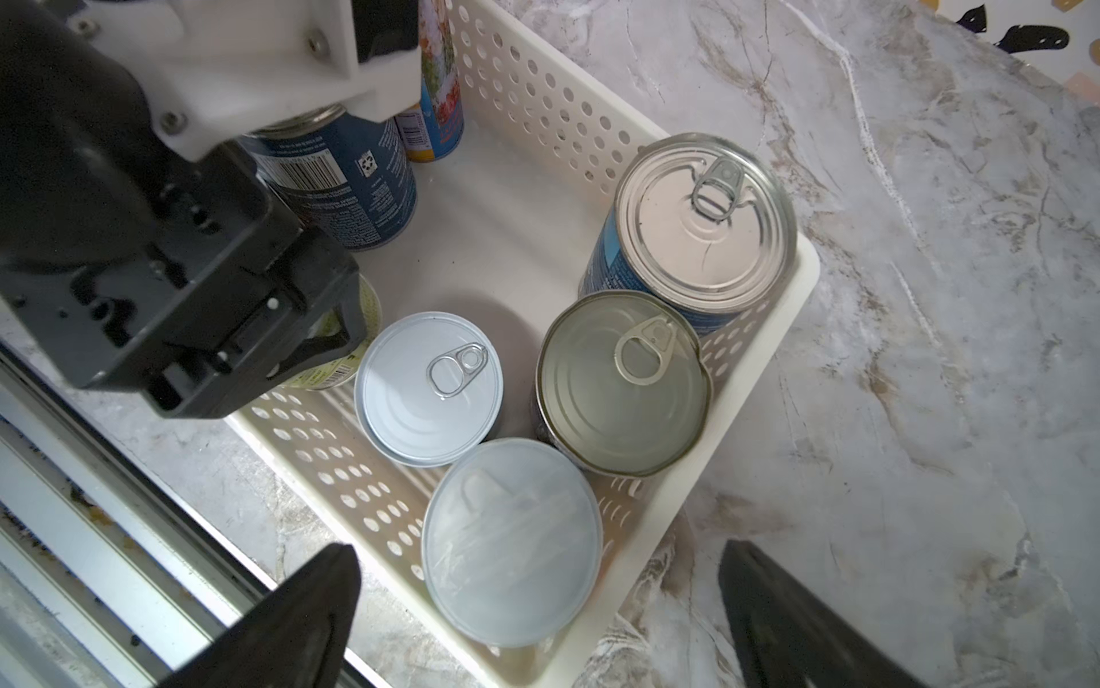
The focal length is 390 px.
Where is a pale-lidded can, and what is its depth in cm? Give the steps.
Pixel: (620, 399)
Edge pixels: (609, 474), (637, 292)
Size in the image = sqrt((637 - 609)**2 + (474 - 292)**2) = 184 px
True size ~ 7.3 cm
Distance from the camera = focal length * true size / size in the image = 390 * 7.3 / 184 = 15.5 cm
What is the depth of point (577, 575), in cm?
15.6
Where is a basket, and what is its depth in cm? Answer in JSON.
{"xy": [487, 259], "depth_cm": 28.2}
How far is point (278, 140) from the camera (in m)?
0.18
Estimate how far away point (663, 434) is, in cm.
15.7
